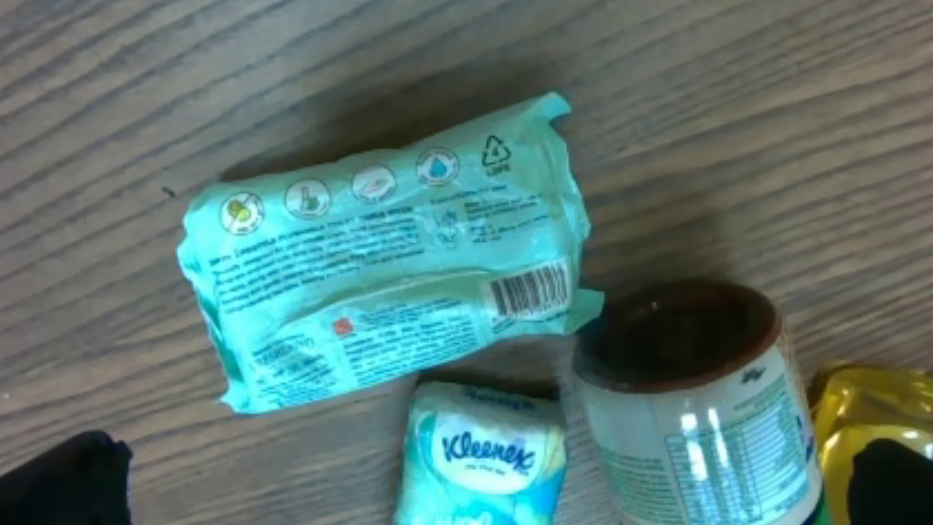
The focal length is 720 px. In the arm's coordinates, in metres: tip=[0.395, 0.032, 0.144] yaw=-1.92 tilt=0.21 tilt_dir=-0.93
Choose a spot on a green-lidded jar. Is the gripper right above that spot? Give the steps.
Green-lidded jar: pixel (687, 377)
Spot straight below the gripper: (460, 220)
Gap right in the picture ≈ 0.059 m
Gap up in the picture ≈ -0.035 m
Picture right, in the arm's axes = (cos(yaw), sin(yaw)) = (cos(-1.92), sin(-1.92)) = (-0.342, -0.940)
Picture up, in the arm's axes = (-sin(yaw), cos(yaw)) = (0.940, -0.342)
Move = gap right × picture right + gap up × picture up = 0.059 × (-0.342, -0.940) + (-0.035) × (0.940, -0.342) = (-0.053, -0.043) m
Target = tip + move = (0.395, 0.032) + (-0.053, -0.043) = (0.342, -0.011) m
Distance to move = √((-0.053)² + (-0.043)²) = 0.068 m
Lined up (within 0.02 m)? 0.068 ≥ 0.02, so no
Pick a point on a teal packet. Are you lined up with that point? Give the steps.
Teal packet: pixel (383, 259)
Spot straight below the gripper: (460, 220)
Gap right in the picture ≈ -0.023 m
Gap up in the picture ≈ -0.012 m
Picture right, in the arm's axes = (cos(yaw), sin(yaw)) = (cos(-1.92), sin(-1.92)) = (-0.342, -0.940)
Picture up, in the arm's axes = (-sin(yaw), cos(yaw)) = (0.940, -0.342)
Move = gap right × picture right + gap up × picture up = -0.023 × (-0.342, -0.940) + (-0.012) × (0.940, -0.342) = (-0.003, 0.026) m
Target = tip + move = (0.395, 0.032) + (-0.003, 0.026) = (0.392, 0.058) m
Distance to move = √((-0.003)² + 0.026²) = 0.026 m
Lined up (within 0.02 m)? 0.026 ≥ 0.02, so no
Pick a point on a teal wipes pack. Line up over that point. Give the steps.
Teal wipes pack: pixel (485, 450)
Spot straight below the gripper: (460, 220)
Gap right in the picture ≈ 0.007 m
Gap up in the picture ≈ -0.075 m
Picture right, in the arm's axes = (cos(yaw), sin(yaw)) = (cos(-1.92), sin(-1.92)) = (-0.342, -0.940)
Picture up, in the arm's axes = (-sin(yaw), cos(yaw)) = (0.940, -0.342)
Move = gap right × picture right + gap up × picture up = 0.007 × (-0.342, -0.940) + (-0.075) × (0.940, -0.342) = (-0.073, 0.019) m
Target = tip + move = (0.395, 0.032) + (-0.073, 0.019) = (0.322, 0.051) m
Distance to move = √((-0.073)² + 0.019²) = 0.075 m
Lined up to begin with (within 0.02 m)? 0.075 ≥ 0.02, so no
